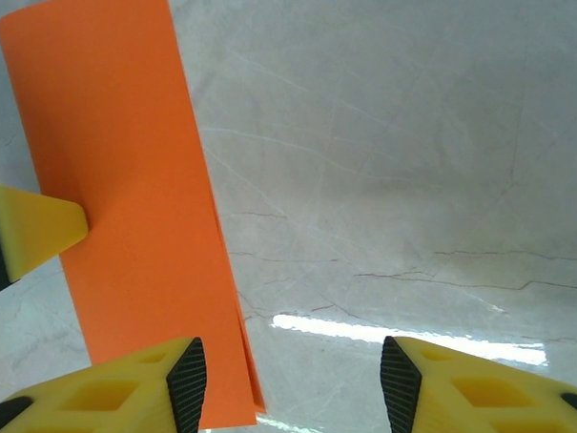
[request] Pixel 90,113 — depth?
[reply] Roughly 0.162 meters
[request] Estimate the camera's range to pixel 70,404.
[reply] Roughly 0.064 meters
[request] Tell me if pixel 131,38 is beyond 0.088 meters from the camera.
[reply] Yes
